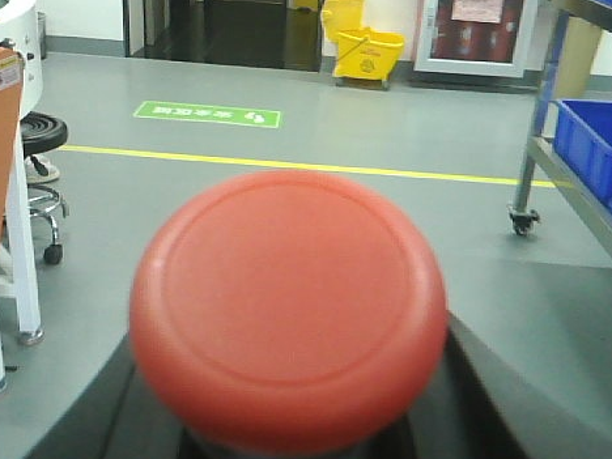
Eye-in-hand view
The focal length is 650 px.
Input: distance from camera to point <460, 390> (m)?
Output: I'd say 0.09 m.
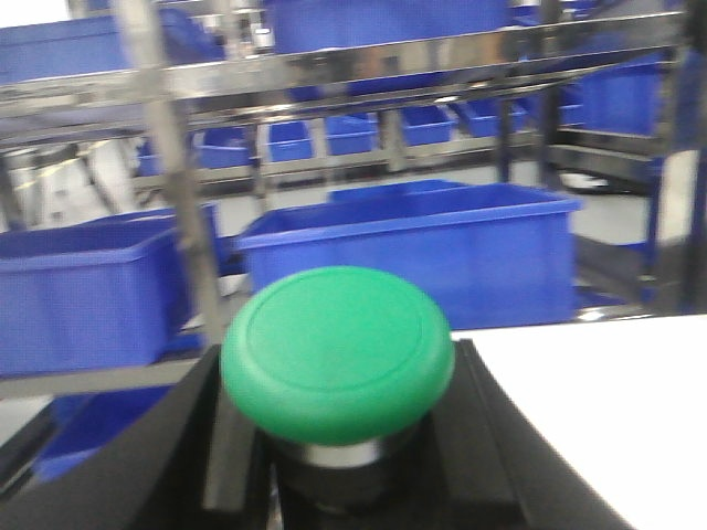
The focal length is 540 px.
Input: distance from camera to the green button at pixel <337, 348> (m)?
Output: I'd say 0.08 m.
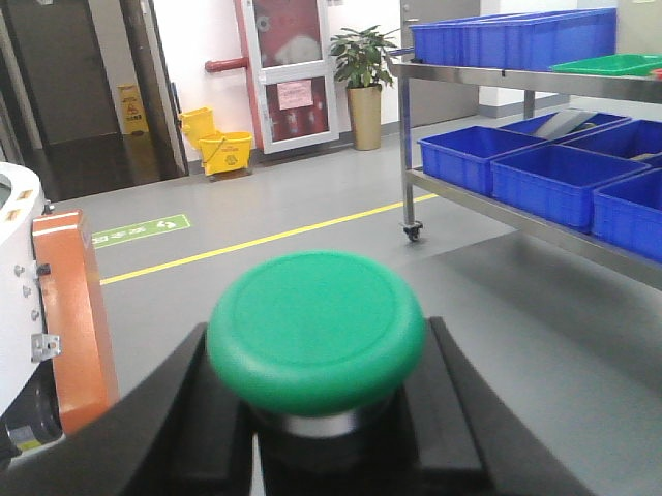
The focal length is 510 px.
Input: distance from camera to the green button at pixel <314, 332> (m)?
Output: I'd say 0.08 m.
